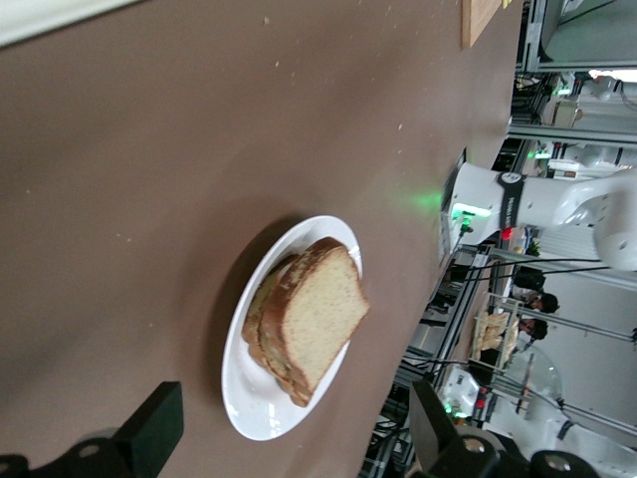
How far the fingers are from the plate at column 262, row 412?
About 23.4 centimeters.

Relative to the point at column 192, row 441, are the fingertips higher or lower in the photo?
Higher.

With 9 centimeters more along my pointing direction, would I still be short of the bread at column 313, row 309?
Yes.

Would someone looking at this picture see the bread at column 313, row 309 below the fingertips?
No.

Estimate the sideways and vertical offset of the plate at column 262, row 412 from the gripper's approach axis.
4.7 centimeters left and 11.9 centimeters down.

